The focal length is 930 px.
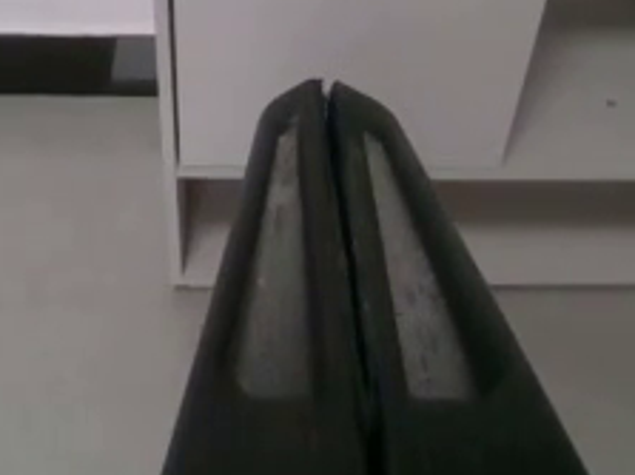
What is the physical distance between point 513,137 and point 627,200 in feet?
0.507

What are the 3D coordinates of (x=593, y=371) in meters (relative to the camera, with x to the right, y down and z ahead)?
(0.181, 0.088, 0.641)

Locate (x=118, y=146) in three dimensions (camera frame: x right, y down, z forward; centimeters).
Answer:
(-16.2, -7.3, 72.5)

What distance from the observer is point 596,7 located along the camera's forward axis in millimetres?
695

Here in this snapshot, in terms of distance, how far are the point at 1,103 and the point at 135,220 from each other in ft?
0.564

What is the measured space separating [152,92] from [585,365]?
39.9cm

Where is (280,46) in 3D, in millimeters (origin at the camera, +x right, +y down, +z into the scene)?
(-22, -104, 496)

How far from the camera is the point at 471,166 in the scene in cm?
57.8

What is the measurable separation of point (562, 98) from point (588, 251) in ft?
0.404

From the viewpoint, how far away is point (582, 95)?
0.635 meters

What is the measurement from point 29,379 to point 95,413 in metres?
0.050

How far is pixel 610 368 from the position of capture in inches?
25.36

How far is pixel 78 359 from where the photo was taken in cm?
60.1

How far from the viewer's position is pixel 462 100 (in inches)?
21.19

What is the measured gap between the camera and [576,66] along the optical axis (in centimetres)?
65.3

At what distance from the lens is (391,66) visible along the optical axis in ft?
1.685

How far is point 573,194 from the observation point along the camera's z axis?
70.8 centimetres
